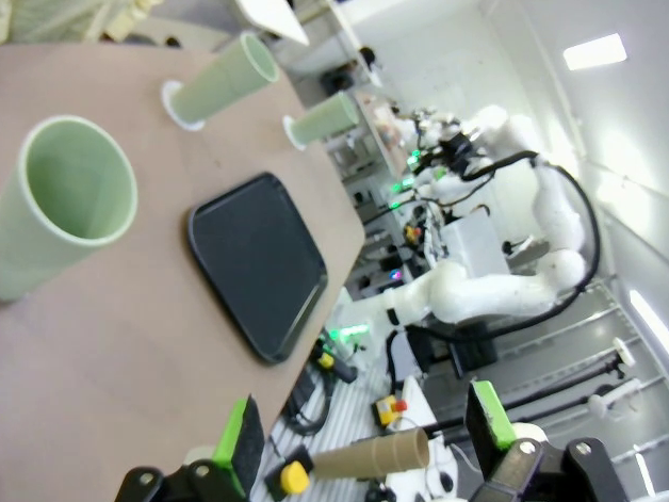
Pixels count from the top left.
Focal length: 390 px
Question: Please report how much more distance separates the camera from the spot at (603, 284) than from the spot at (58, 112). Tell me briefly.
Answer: 3.32 meters behind.

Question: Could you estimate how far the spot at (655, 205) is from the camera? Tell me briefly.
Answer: Roughly 2.25 meters.

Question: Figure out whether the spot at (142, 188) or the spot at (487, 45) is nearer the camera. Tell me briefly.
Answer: The spot at (142, 188) is in front.

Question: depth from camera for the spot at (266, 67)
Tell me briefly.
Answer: It's roughly 0.55 meters from the lens.

